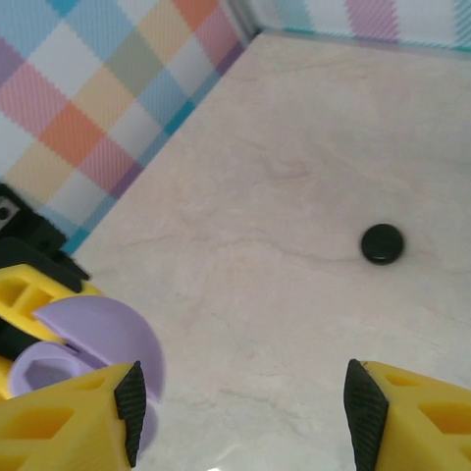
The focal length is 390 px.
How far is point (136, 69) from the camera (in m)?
0.716
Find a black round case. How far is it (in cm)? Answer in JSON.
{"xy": [382, 244], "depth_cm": 42.7}
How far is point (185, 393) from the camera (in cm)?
47.5
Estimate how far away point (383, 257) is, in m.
0.420
